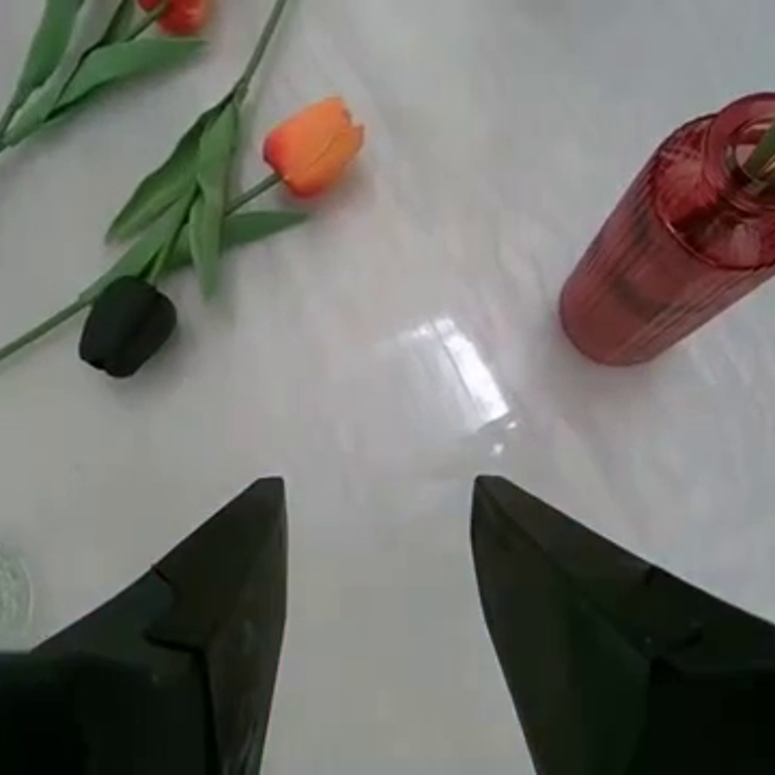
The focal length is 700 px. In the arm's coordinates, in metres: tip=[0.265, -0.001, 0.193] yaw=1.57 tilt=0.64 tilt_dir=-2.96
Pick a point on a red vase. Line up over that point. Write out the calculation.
Red vase: pixel (705, 233)
Spot straight below the gripper: (402, 557)
Error right in the picture ≈ 0.093 m
Error up in the picture ≈ 0.087 m
Picture right, in the arm's axes = (cos(yaw), sin(yaw)) = (cos(1.57), sin(1.57)) = (0.001, 1.000)
Picture up, in the arm's axes = (-sin(yaw), cos(yaw)) = (-1.000, 0.001)
Move = error right × picture right + error up × picture up = 0.093 × (0.001, 1.000) + 0.087 × (-1.000, 0.001) = (-0.087, 0.093) m
Target = tip + move = (0.265, -0.001) + (-0.087, 0.093) = (0.178, 0.092) m
Length of the move = √((-0.087)² + 0.093²) = 0.127 m
Lined up before moving (within 0.02 m)? 0.127 ≥ 0.02, so no
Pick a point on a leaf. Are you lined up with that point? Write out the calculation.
Leaf: pixel (222, 132)
Spot straight below the gripper: (402, 557)
Error right in the picture ≈ -0.077 m
Error up in the picture ≈ 0.193 m
Picture right, in the arm's axes = (cos(yaw), sin(yaw)) = (cos(1.57), sin(1.57)) = (0.001, 1.000)
Picture up, in the arm's axes = (-sin(yaw), cos(yaw)) = (-1.000, 0.001)
Move = error right × picture right + error up × picture up = -0.077 × (0.001, 1.000) + 0.193 × (-1.000, 0.001) = (-0.193, -0.077) m
Target = tip + move = (0.265, -0.001) + (-0.193, -0.077) = (0.072, -0.078) m
Length of the move = √((-0.193)² + (-0.077)²) = 0.208 m
Lined up (within 0.02 m)? 0.208 ≥ 0.02, so no
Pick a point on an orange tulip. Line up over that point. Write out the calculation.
Orange tulip: pixel (313, 147)
Spot straight below the gripper: (402, 557)
Error right in the picture ≈ -0.033 m
Error up in the picture ≈ 0.175 m
Picture right, in the arm's axes = (cos(yaw), sin(yaw)) = (cos(1.57), sin(1.57)) = (0.001, 1.000)
Picture up, in the arm's axes = (-sin(yaw), cos(yaw)) = (-1.000, 0.001)
Move = error right × picture right + error up × picture up = -0.033 × (0.001, 1.000) + 0.175 × (-1.000, 0.001) = (-0.175, -0.033) m
Target = tip + move = (0.265, -0.001) + (-0.175, -0.033) = (0.090, -0.034) m
Length of the move = √((-0.175)² + (-0.033)²) = 0.178 m
Lined up before moving (within 0.02 m)? 0.178 ≥ 0.02, so no
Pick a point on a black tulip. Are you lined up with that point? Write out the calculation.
Black tulip: pixel (130, 323)
Spot straight below the gripper: (402, 557)
Error right in the picture ≈ -0.110 m
Error up in the picture ≈ 0.095 m
Picture right, in the arm's axes = (cos(yaw), sin(yaw)) = (cos(1.57), sin(1.57)) = (0.001, 1.000)
Picture up, in the arm's axes = (-sin(yaw), cos(yaw)) = (-1.000, 0.001)
Move = error right × picture right + error up × picture up = -0.110 × (0.001, 1.000) + 0.095 × (-1.000, 0.001) = (-0.095, -0.110) m
Target = tip + move = (0.265, -0.001) + (-0.095, -0.110) = (0.170, -0.111) m
Length of the move = √((-0.095)² + (-0.110)²) = 0.145 m
Lined up (within 0.02 m)? 0.145 ≥ 0.02, so no
